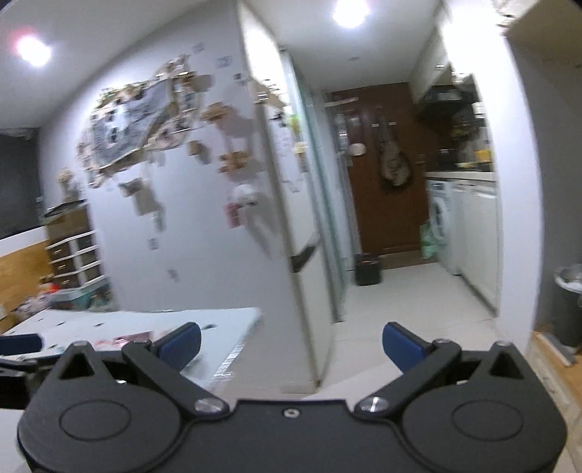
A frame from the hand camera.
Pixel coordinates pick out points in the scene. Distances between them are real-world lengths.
From the point at (417, 32) to the point at (205, 165) it is 5.7 ft.
The camera is separated from the point at (499, 239) by 4.0 ft.
From the viewpoint of this photo, the point at (184, 305) is 4.3 ft away.
Looking through the camera, the point at (417, 32) is about 4.8 ft away.
Seen from the camera, the point at (205, 165) lies at a depth of 3.7 ft.
The scene depth at the point at (326, 122) is 8.8 ft.
